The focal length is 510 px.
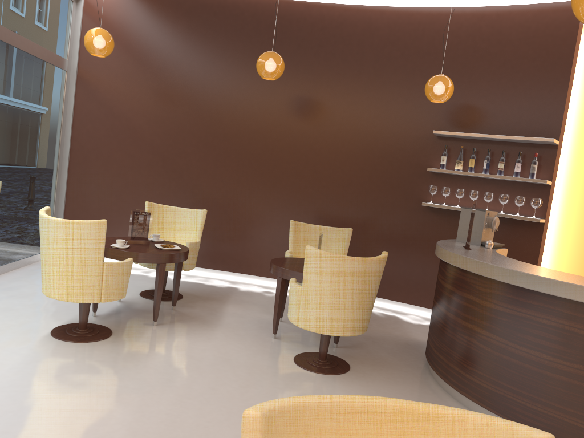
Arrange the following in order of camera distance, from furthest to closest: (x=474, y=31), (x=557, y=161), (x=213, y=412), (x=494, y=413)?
(x=474, y=31) > (x=557, y=161) > (x=494, y=413) > (x=213, y=412)

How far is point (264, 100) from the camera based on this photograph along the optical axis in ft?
22.2

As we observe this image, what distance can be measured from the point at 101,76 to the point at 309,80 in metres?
2.79

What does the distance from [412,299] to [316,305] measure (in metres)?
2.90

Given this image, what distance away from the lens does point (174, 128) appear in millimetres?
6857

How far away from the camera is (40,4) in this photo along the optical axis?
19.1 feet

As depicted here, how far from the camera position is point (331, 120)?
6.65 m

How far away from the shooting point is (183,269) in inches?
217

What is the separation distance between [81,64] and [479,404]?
6.24 metres

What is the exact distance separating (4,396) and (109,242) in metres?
1.94

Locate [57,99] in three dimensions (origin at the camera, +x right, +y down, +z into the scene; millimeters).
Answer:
(-3021, -1542, 6526)

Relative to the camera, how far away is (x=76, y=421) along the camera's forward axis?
2.86 m

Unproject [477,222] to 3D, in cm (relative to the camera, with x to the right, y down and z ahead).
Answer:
(176, 3, 481)

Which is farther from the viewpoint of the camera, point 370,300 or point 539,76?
point 539,76

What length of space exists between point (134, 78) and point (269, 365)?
179 inches

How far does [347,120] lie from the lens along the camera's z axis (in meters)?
6.60

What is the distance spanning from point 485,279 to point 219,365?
209cm

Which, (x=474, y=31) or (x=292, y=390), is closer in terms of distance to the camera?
(x=292, y=390)

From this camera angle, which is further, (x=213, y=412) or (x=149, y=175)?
(x=149, y=175)

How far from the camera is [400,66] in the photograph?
21.0 feet

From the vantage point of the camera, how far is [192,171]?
22.6ft

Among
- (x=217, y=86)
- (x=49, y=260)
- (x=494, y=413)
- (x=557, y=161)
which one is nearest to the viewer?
(x=494, y=413)

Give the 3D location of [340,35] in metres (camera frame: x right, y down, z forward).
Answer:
(0.63, -2.38, 6.56)
